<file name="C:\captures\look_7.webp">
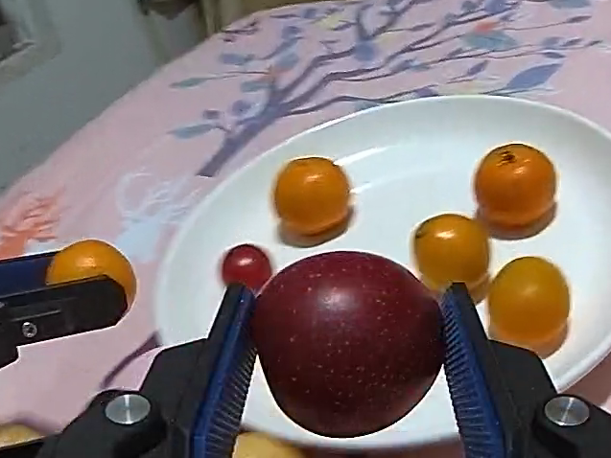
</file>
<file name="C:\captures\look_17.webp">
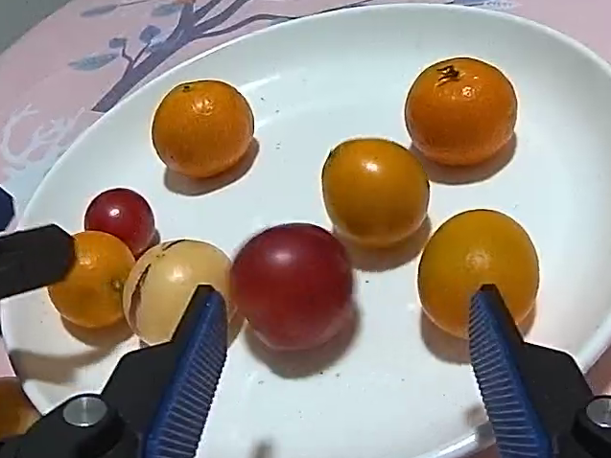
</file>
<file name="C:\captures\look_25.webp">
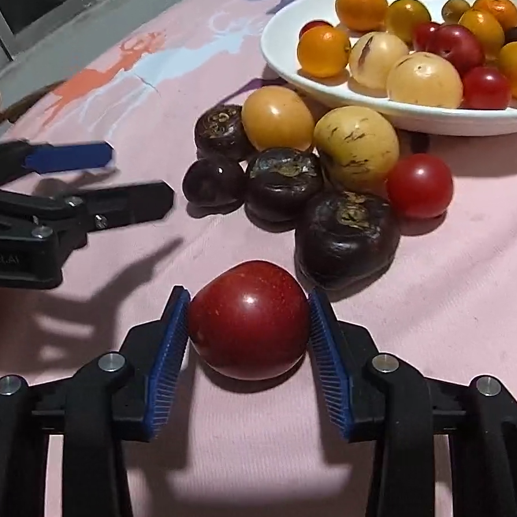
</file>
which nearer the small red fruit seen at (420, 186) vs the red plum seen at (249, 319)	red plum
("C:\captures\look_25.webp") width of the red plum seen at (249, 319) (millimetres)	40
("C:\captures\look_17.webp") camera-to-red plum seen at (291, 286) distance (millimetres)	167
